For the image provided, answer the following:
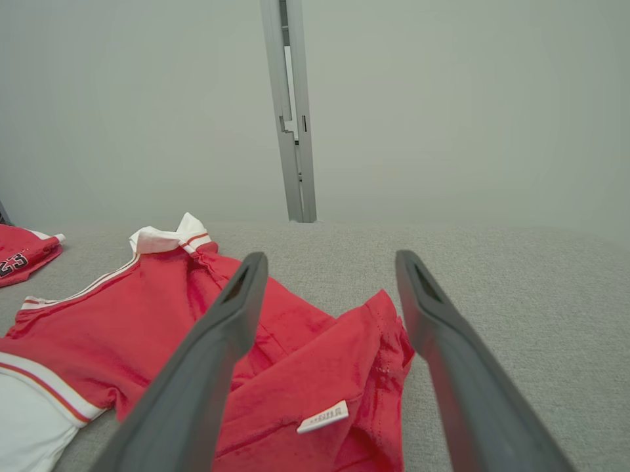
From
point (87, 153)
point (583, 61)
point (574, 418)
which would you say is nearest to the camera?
point (574, 418)

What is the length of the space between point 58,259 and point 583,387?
2.019 feet

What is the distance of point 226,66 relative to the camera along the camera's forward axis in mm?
713

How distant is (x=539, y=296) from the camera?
1.053ft

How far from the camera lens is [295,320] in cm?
28.3

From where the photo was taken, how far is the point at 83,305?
0.340m

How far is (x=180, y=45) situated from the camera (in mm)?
710

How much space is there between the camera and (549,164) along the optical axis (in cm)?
67.7

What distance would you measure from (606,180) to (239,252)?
774 mm

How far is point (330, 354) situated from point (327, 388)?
0.020 meters

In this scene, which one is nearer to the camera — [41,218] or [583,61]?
[583,61]

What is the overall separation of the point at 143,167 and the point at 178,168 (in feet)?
0.344

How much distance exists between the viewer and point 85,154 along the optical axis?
880 mm

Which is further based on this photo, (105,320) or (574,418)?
(105,320)

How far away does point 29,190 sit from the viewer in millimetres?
972

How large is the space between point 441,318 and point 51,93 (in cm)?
109.3

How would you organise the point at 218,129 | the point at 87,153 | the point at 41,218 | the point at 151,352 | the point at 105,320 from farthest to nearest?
the point at 41,218 → the point at 87,153 → the point at 218,129 → the point at 105,320 → the point at 151,352

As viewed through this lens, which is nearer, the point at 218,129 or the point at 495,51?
the point at 495,51

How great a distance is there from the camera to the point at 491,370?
0.066 metres

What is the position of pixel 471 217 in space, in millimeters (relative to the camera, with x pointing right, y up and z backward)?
(372, 42, -759)

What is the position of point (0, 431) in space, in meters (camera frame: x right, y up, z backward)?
(-0.238, -0.148, -0.235)

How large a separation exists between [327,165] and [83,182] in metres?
0.709

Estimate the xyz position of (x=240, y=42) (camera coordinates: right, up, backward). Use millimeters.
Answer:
(-158, 413, -687)
